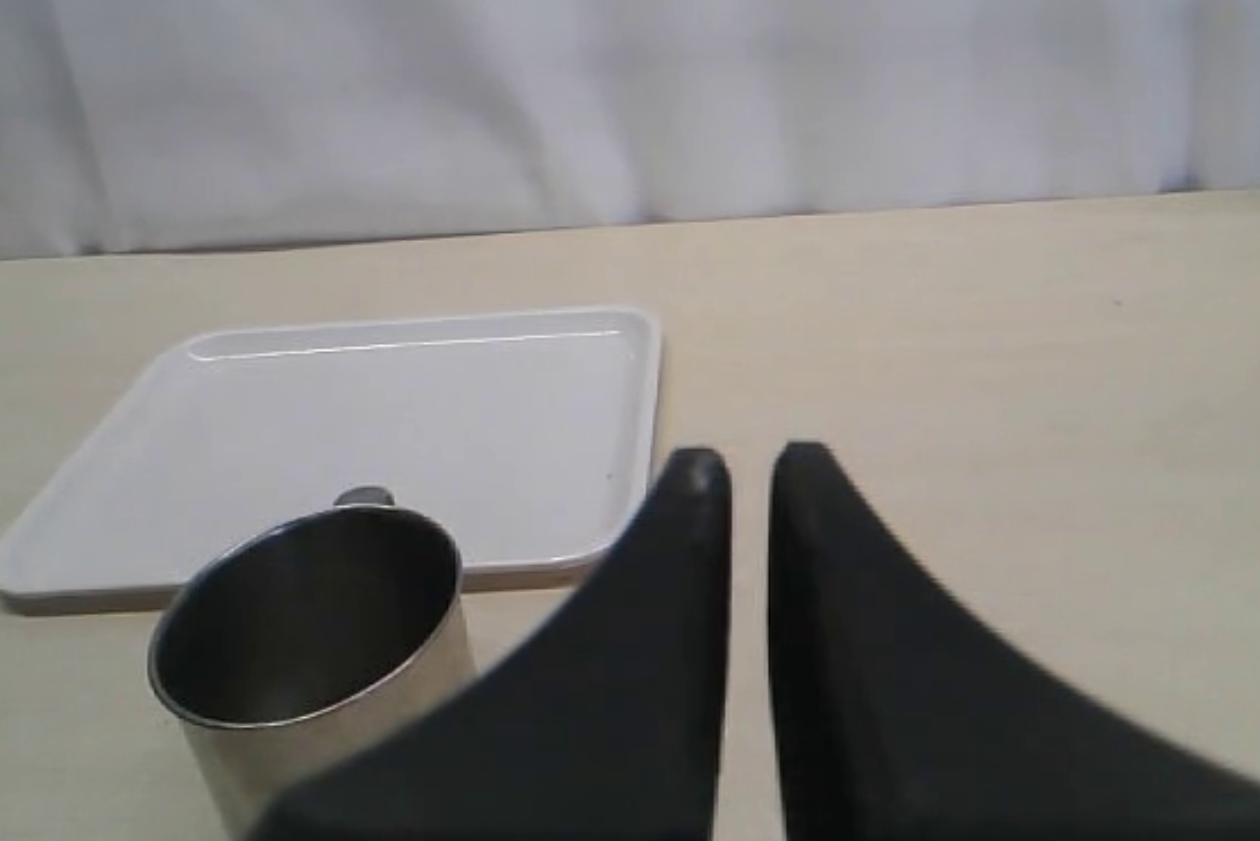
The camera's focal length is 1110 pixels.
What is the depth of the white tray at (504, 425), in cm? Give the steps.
Physical span ~ 27.5 cm
Edges: (63, 468), (651, 436)
Span in pixels = sqrt((651 - 63)**2 + (468 - 436)**2) = 589 px
Depth = focal length * physical span / span in pixels = 1110 * 27.5 / 589 = 51.8 cm
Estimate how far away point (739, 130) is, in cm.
70.6
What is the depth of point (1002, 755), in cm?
6.1
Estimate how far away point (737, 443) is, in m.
0.51
